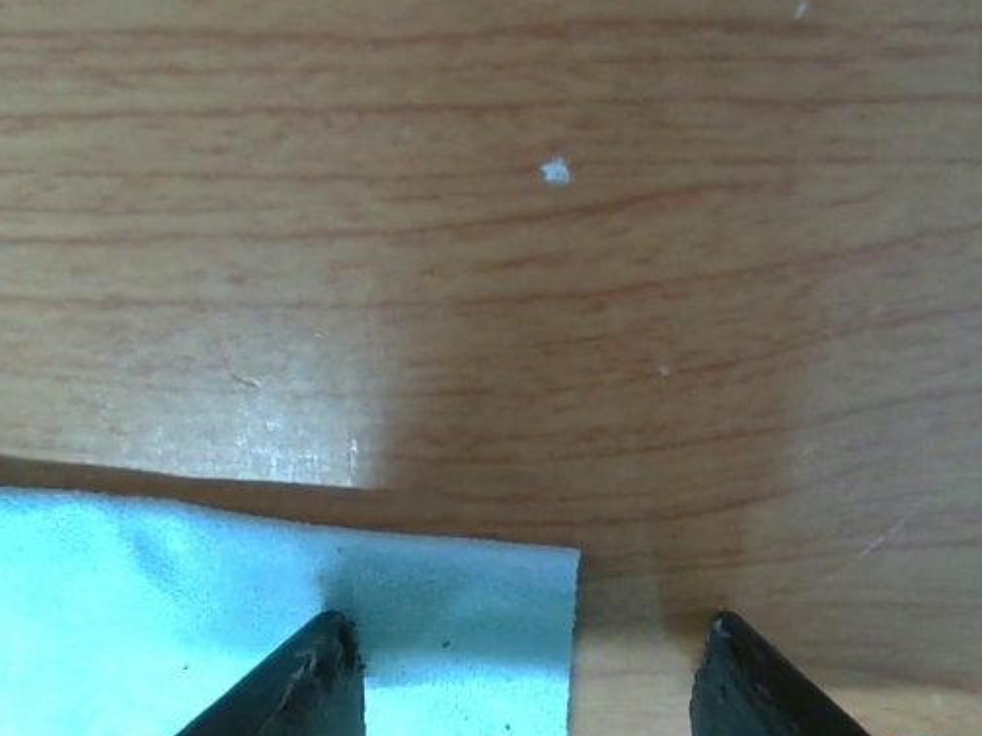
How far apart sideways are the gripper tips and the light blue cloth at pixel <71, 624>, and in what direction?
Left by 60 mm.
